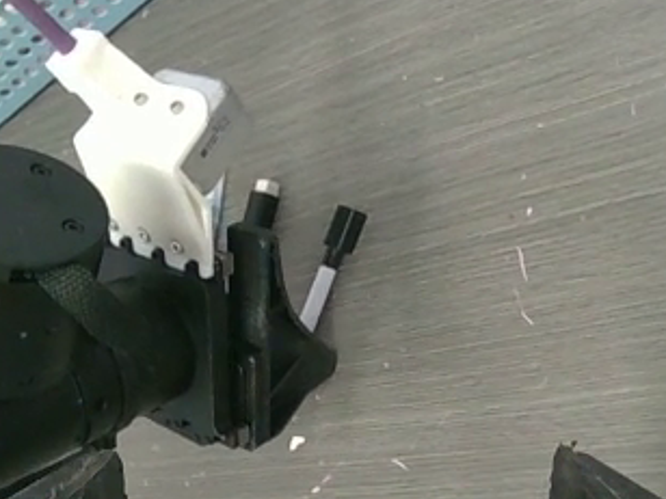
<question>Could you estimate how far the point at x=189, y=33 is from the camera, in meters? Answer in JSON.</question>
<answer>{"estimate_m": 0.569}</answer>
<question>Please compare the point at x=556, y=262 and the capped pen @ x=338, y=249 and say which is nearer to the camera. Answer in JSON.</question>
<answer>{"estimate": "point at x=556, y=262"}</answer>
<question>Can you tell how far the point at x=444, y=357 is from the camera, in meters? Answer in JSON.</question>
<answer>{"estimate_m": 0.410}</answer>
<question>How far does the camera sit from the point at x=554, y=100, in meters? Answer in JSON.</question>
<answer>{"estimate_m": 0.409}</answer>
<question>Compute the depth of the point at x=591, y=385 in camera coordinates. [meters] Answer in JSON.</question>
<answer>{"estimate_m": 0.366}</answer>
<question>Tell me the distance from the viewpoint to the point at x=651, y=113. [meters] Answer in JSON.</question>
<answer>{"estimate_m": 0.380}</answer>
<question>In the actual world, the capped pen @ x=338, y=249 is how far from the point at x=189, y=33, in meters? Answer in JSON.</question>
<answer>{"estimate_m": 0.205}</answer>
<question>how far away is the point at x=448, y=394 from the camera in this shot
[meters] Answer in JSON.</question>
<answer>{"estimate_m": 0.404}</answer>
